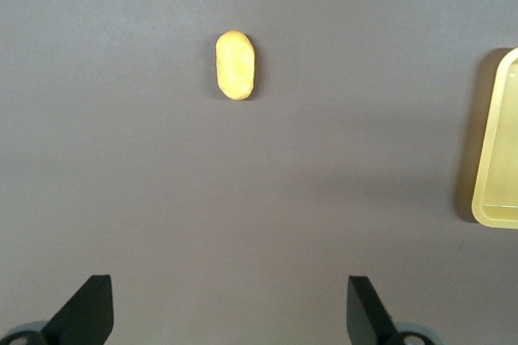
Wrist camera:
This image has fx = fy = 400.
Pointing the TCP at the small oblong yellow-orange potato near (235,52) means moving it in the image up.
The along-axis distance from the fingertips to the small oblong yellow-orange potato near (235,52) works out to 38.4 centimeters.
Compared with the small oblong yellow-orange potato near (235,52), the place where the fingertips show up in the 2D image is lower.
